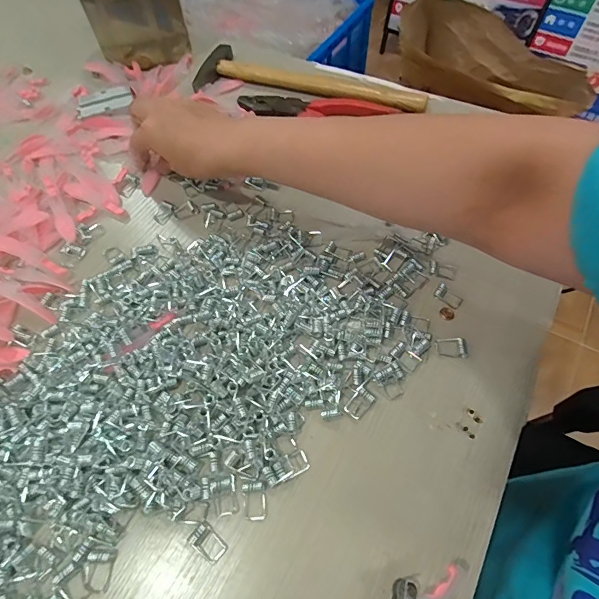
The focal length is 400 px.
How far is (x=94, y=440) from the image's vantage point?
280 mm

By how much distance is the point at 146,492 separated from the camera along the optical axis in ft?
0.864

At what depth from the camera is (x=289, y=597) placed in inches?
9.48

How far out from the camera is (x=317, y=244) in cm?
36.3

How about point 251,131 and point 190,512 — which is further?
point 251,131

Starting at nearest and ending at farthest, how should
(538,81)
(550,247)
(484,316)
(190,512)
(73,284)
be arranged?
(550,247) → (190,512) → (484,316) → (73,284) → (538,81)

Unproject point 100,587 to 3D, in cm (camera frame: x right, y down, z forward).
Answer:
(-12.1, 17.6, 24.6)

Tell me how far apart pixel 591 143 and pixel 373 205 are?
0.434 ft

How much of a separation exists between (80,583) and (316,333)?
8.65 inches

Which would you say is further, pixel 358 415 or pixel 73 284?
pixel 73 284

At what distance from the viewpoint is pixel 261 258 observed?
1.157ft

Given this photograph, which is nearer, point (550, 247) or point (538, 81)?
point (550, 247)

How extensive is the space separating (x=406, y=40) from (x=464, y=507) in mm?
934

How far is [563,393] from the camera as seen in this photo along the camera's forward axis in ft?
3.259

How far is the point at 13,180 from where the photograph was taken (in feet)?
1.385

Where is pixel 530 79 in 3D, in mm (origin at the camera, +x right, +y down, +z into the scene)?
(507, -483, 881)

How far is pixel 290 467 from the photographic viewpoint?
10.65 inches

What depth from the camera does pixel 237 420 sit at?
286mm

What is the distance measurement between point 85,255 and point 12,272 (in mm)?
60

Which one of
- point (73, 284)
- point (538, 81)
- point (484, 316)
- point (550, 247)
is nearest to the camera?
point (550, 247)

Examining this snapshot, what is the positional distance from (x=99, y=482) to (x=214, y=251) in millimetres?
197

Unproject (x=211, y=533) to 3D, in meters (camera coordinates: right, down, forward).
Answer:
(-0.056, 0.151, 0.258)

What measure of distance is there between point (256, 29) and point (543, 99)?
827mm
